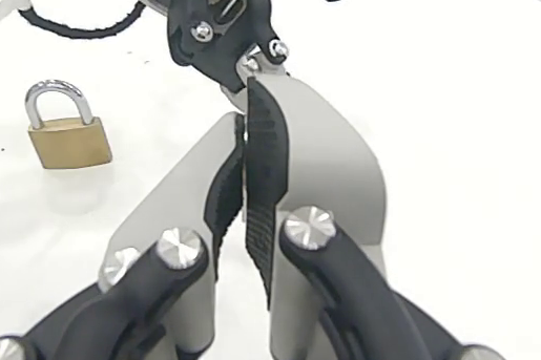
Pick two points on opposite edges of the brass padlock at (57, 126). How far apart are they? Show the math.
Real size: about 4.2 cm
Edges: (30, 136), (93, 115)
Apparent size = sqrt((93 - 30)^2 + (136 - 115)^2) = 66 px
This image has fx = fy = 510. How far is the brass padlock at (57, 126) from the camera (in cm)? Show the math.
Distance = focal length * real size / apparent size = 510 * 4.2 / 66 = 32.5 cm
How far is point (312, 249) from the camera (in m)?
0.086
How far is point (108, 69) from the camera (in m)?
0.408
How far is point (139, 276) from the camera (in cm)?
8.3
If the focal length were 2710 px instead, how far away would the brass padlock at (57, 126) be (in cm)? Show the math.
Distance = focal length * real size / apparent size = 2710 * 4.2 / 66 = 172.5 cm
